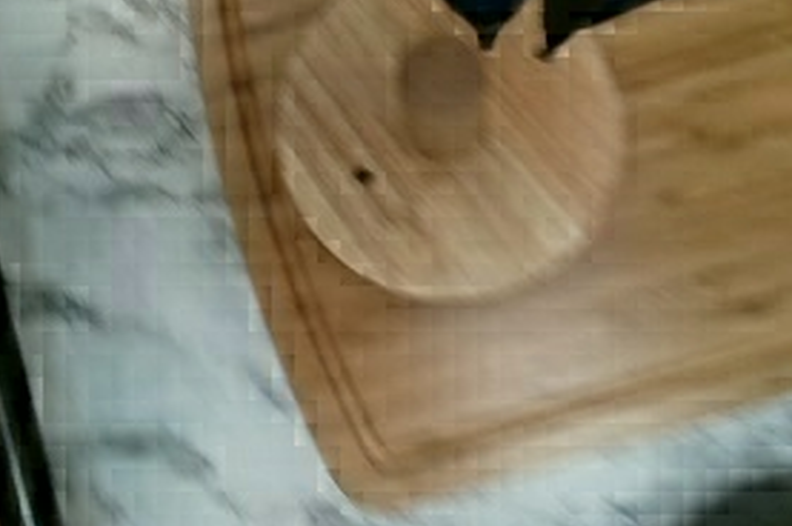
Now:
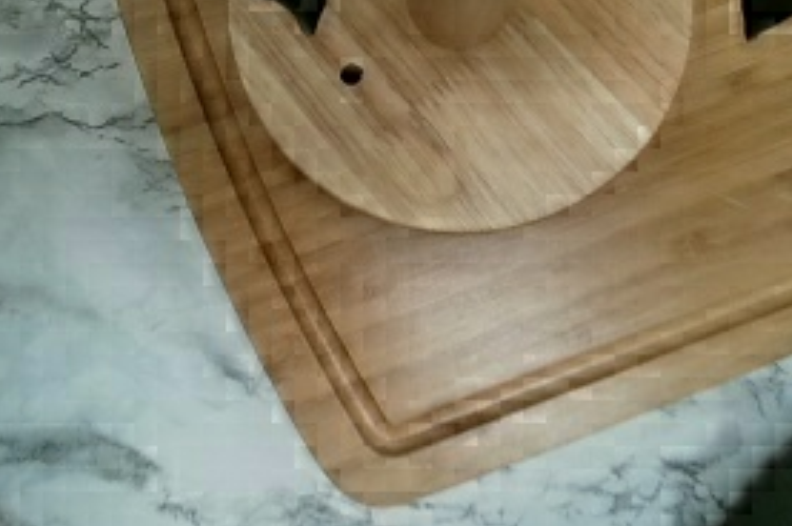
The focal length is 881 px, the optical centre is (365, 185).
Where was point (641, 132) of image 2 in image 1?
[576, 232]
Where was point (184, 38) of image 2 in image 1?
[249, 138]
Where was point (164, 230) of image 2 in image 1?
[226, 279]
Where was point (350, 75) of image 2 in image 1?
[361, 175]
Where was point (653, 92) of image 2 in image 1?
[586, 203]
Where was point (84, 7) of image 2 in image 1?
[184, 110]
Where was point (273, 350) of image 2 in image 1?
[300, 380]
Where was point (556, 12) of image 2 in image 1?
[517, 138]
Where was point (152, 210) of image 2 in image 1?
[219, 263]
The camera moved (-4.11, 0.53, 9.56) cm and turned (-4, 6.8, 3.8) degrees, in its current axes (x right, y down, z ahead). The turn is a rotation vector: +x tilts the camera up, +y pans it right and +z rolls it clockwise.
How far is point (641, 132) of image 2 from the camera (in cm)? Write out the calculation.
In image 1: (576, 232)
Lens distortion: small
Without the rotation = (576, 232) rotated by (4, -6.8, -3.8) degrees = (468, 160)
Parallax in x = 468 − 641 = -173 px
Pixels from centre = 468 − 365 = 103 px
Depth = (focal length × move right − pixels from centre × move ahead) / parallax = (881 × (-4.11) − 103 × 9.56) / (-173) = (-3620.91 − 984.68) / (-173) = -4605.59 / (-173) = 26.6 cm
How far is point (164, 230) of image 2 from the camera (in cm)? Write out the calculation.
In image 1: (226, 279)
Lens distortion: small
Without the rotation = (226, 279) rotated by (4, -6.8, -3.8) degrees = (122, 231)
Parallax in x = 122 − 164 = -42 px
Pixels from centre = 122 − 365 = -243 px
Depth = (focal length × move right − pixels from centre × move ahead) / parallax = (881 × (-4.11) − (-243) × 9.56) / (-42) = (-3620.91 − (-2323.08)) / (-42) = -1297.83 / (-42) = 30.9 cm
